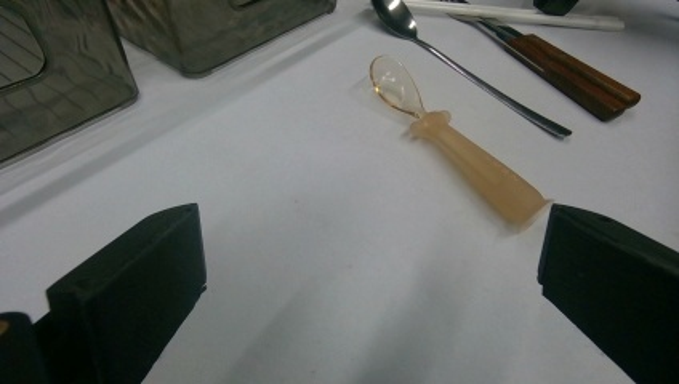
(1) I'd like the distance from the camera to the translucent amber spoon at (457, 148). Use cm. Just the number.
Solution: 18.6
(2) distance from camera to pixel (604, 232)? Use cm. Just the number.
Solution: 7.0
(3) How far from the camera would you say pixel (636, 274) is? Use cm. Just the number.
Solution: 6.3
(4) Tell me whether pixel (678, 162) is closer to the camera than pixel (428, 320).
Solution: No.
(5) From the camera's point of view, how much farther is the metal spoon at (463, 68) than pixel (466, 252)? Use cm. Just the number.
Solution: 9.8
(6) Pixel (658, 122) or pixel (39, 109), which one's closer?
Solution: pixel (39, 109)
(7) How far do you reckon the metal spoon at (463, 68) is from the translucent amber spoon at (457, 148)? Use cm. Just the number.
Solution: 10.0
